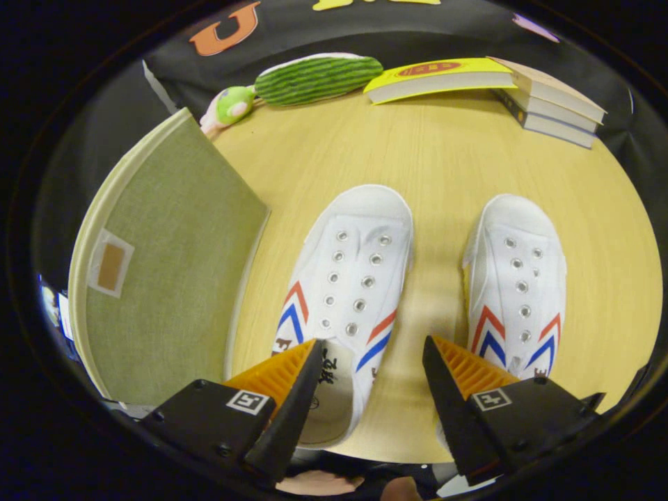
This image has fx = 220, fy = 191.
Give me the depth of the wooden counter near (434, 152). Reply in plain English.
234 mm or so.
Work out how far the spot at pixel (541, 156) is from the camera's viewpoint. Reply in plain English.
184 mm, roughly.
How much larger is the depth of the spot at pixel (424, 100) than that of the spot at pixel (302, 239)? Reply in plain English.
Just about 79 mm.
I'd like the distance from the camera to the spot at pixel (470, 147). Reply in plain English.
About 224 mm.
